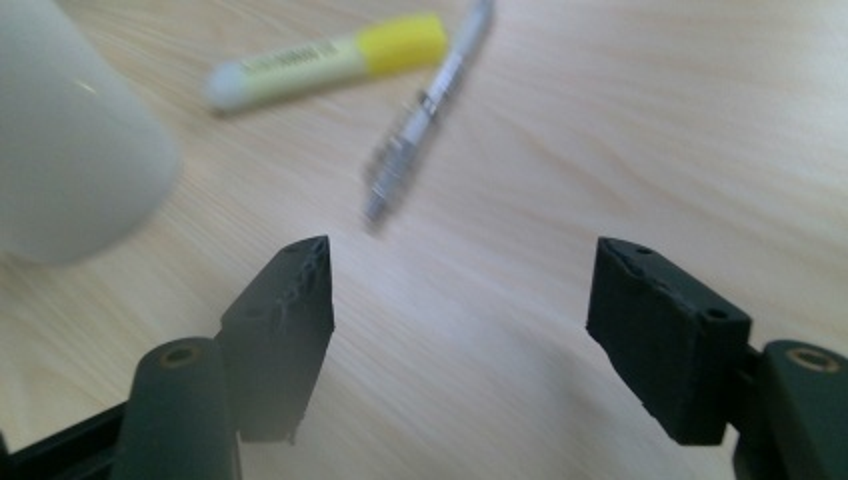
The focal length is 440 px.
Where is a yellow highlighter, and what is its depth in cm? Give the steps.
Pixel: (399, 45)
Opposite edges: (206, 90), (444, 34)
Size in the image = √((444 - 206)² + (90 - 34)²) = 244 px
Actual size ≈ 11.7 cm
Distance = focal length × actual size / size in the image = 440 × 11.7 / 244 = 21.1 cm
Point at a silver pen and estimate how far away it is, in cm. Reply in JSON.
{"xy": [397, 157], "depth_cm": 17.0}
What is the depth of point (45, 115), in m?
0.14
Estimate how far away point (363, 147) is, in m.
0.19
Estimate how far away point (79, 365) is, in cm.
15.6
